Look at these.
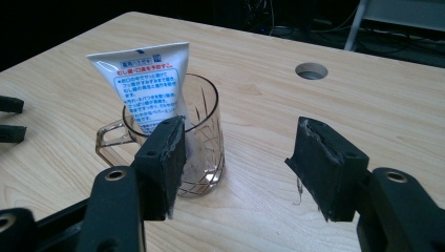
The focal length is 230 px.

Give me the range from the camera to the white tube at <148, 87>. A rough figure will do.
147 mm
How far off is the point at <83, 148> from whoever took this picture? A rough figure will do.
295 mm
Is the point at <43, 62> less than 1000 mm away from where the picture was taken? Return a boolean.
true
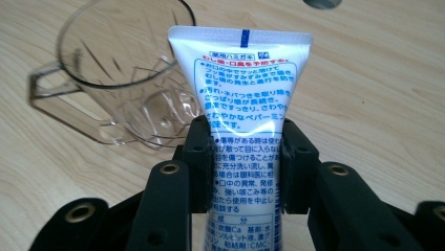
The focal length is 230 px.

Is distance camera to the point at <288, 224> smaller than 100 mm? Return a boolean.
false
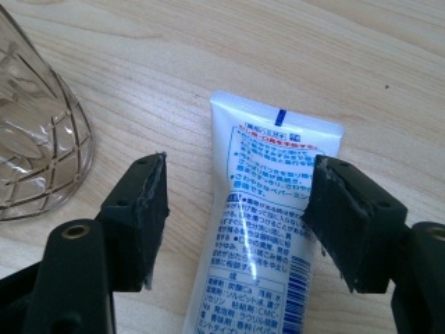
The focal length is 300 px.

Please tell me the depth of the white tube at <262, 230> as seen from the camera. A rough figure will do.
100 mm
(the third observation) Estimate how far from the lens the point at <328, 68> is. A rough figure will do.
157 mm
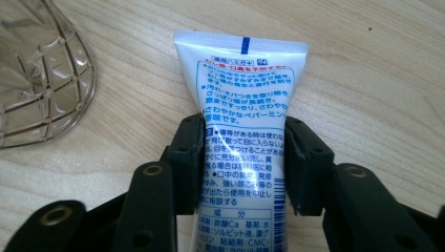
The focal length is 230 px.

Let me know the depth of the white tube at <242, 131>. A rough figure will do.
81 mm
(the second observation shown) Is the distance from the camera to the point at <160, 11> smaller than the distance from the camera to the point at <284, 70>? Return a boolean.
false
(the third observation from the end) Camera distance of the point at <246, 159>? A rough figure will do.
84 mm
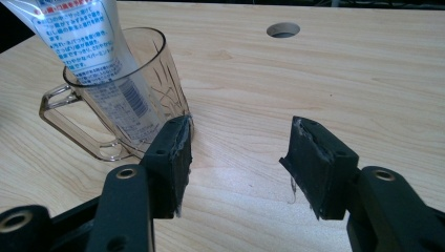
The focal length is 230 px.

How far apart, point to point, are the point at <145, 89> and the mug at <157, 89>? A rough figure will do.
10 mm
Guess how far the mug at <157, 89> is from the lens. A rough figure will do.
165 mm
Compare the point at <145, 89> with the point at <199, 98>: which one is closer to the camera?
the point at <145, 89>
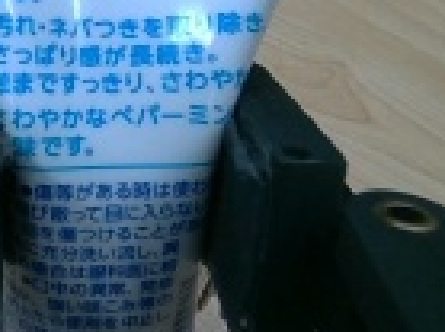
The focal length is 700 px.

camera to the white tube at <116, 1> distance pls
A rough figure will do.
80 mm
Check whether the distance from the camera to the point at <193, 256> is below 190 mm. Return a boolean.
true
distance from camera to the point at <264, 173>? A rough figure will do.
80 mm
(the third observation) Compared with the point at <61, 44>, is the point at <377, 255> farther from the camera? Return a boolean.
false
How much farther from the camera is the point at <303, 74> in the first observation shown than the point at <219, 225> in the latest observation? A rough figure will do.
293 mm
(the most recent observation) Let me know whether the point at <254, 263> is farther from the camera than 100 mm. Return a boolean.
false
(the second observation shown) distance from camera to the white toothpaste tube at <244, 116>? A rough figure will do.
86 mm
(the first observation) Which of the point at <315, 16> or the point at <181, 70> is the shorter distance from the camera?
the point at <181, 70>
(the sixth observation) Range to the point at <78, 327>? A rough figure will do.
89 mm
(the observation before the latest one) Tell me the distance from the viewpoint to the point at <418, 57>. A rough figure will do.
256 mm
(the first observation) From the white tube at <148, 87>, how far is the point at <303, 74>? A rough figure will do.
308 mm
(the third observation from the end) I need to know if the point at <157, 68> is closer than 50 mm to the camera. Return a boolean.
false
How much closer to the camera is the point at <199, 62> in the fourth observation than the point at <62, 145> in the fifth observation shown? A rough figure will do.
173 mm
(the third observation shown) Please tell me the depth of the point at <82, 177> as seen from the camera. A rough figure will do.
137 mm
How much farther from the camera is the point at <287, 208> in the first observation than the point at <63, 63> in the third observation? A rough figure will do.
56 mm
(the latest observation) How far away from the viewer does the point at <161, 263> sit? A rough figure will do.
89 mm
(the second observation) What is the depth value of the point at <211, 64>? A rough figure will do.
89 mm
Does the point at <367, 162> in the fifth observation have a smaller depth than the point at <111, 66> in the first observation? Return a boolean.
false
